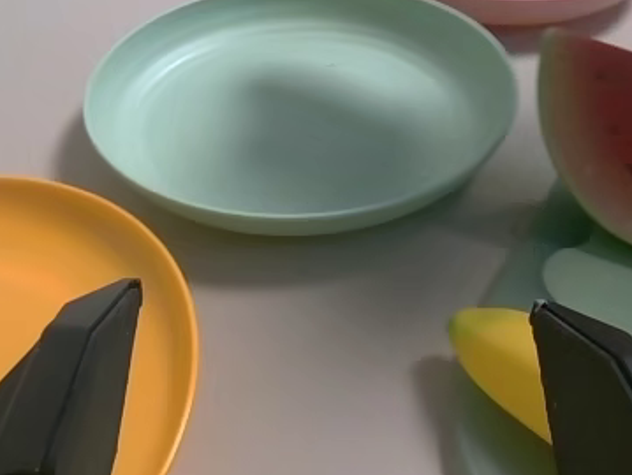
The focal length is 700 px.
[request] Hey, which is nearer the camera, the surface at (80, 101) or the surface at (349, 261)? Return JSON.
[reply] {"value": "surface at (349, 261)"}
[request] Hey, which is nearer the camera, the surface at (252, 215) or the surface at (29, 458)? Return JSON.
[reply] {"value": "surface at (29, 458)"}
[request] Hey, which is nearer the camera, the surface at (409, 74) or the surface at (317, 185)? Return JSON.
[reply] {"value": "surface at (317, 185)"}
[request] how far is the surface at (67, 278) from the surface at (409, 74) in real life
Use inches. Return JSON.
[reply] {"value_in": 7.7}
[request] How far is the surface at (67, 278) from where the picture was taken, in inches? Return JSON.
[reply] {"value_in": 10.7}
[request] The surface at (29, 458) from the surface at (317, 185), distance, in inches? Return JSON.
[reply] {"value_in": 9.2}
